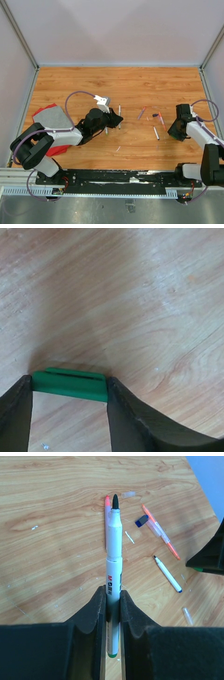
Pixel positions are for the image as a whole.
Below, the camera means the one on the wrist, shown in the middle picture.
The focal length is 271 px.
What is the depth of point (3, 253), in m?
0.121
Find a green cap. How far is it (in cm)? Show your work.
Location: (69, 383)
Edge pixels: (68, 396), (72, 370)
Apparent size = √((72 − 68)² + (396 − 370)²) = 26 px
True size ≈ 1.4 cm
Distance = focal length × true size ÷ apparent size = 271 × 1.4 ÷ 26 = 14.6 cm
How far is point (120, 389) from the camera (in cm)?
12.1
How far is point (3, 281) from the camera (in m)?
0.127
